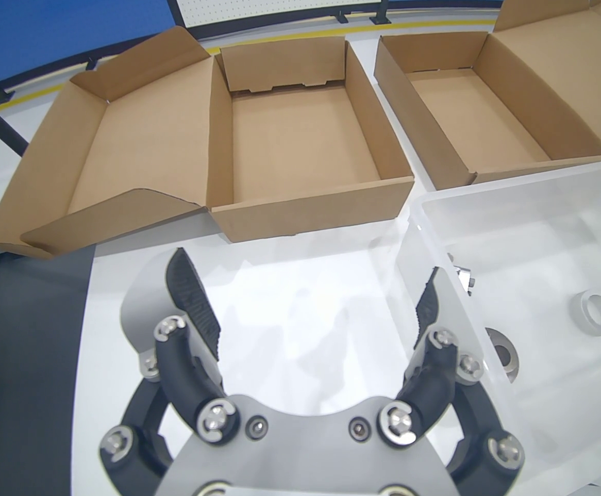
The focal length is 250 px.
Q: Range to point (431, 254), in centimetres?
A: 19.2 cm
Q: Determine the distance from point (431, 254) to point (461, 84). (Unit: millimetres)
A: 423 mm
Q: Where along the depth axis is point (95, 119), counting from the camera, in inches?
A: 14.6 in
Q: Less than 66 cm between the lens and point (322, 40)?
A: Yes
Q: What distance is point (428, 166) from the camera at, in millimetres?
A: 334 mm
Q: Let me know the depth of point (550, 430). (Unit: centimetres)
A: 19.8 cm
